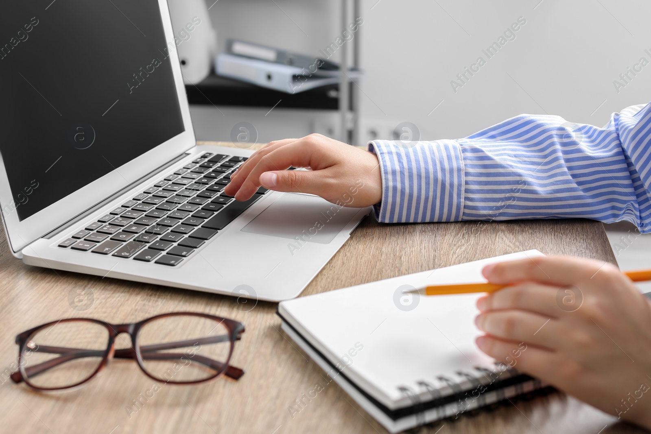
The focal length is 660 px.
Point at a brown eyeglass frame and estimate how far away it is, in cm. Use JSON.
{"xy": [130, 352], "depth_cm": 40.6}
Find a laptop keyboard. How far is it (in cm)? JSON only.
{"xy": [168, 215], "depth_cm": 56.0}
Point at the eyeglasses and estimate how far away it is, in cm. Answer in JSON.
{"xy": [149, 349], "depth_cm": 40.5}
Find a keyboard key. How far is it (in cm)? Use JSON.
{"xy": [229, 213], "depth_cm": 57.4}
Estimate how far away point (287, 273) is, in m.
0.482
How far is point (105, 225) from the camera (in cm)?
54.5
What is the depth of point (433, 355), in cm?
38.1
